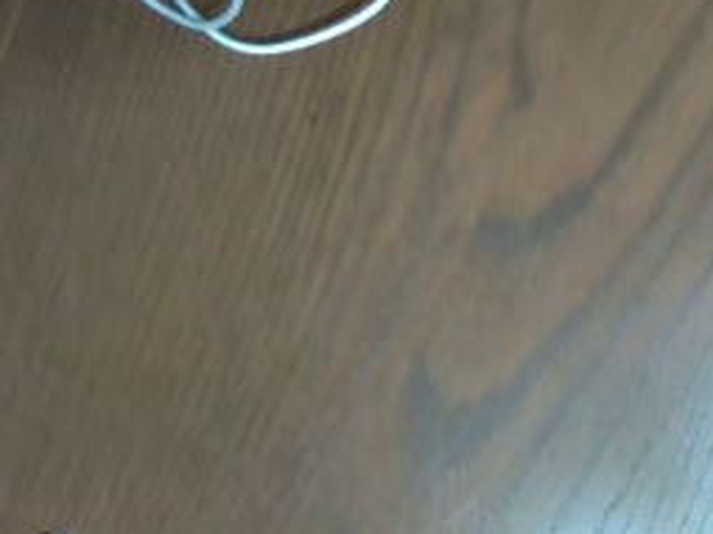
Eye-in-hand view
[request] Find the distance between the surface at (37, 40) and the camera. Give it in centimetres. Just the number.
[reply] 35.5
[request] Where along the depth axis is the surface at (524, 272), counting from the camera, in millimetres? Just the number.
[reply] 326
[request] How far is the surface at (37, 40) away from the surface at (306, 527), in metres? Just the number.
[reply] 0.202
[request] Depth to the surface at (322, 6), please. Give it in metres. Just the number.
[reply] 0.333
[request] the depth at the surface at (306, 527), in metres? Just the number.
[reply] 0.349
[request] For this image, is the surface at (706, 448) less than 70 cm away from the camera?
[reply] yep
